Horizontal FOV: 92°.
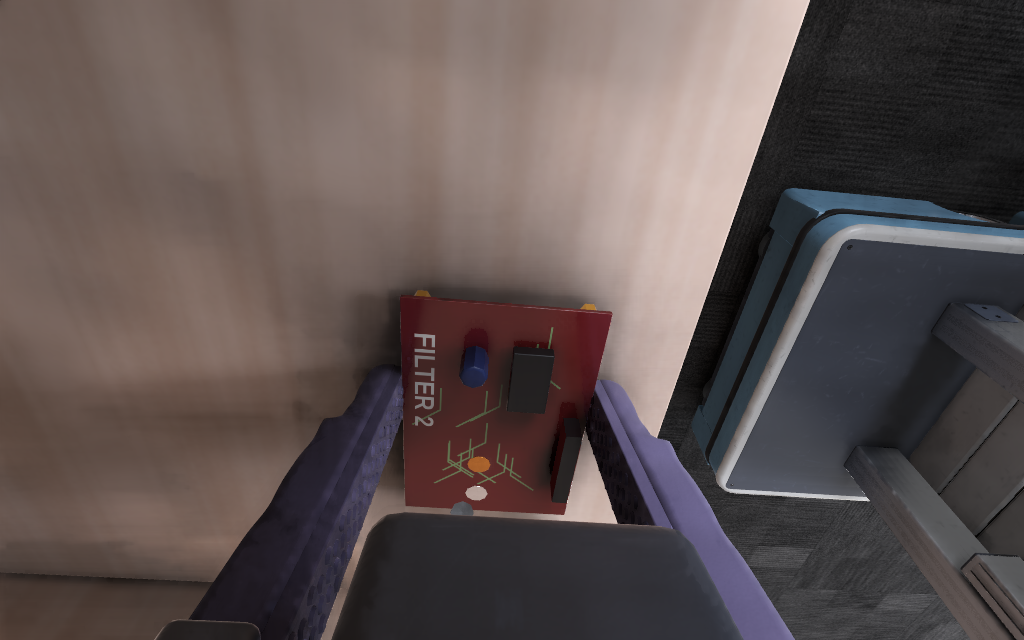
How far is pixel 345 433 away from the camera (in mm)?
118

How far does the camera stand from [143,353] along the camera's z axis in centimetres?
16.2

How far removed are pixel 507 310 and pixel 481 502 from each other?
3.29 inches

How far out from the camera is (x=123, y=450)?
0.186 meters

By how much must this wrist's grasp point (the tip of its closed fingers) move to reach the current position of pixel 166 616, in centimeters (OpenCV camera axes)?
(-14.6, 10.5, 5.2)

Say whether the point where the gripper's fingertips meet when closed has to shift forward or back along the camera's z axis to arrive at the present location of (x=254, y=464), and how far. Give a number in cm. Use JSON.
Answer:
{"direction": "forward", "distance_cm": 2.4}

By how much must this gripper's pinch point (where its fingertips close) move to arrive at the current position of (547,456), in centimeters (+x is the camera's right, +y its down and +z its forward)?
(1.7, 2.2, 0.5)

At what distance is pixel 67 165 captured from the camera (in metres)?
0.130

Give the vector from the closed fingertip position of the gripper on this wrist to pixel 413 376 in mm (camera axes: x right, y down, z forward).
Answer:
(-25, -8, -14)

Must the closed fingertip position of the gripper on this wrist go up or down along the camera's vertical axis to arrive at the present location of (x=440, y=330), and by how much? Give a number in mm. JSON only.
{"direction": "up", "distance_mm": 22}

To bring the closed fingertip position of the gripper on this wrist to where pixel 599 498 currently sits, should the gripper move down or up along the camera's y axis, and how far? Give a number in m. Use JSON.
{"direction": "down", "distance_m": 0.047}

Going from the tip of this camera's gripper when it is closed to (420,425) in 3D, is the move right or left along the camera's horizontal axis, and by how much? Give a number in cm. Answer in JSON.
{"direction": "left", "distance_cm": 2.5}

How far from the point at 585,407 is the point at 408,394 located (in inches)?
2.22

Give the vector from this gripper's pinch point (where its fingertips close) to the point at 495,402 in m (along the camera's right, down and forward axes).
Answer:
(0.000, 0.001, -0.008)

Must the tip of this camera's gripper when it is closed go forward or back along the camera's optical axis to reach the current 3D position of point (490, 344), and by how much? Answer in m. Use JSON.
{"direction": "back", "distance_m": 0.020}

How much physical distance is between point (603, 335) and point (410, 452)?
0.078 meters

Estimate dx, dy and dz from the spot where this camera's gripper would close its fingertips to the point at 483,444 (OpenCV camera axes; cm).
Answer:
(-0.5, 1.7, 0.2)

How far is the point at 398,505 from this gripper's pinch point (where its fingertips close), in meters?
0.075

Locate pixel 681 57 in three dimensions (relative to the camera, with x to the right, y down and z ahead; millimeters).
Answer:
(40, -62, 118)

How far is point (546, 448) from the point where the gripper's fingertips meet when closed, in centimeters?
2.5
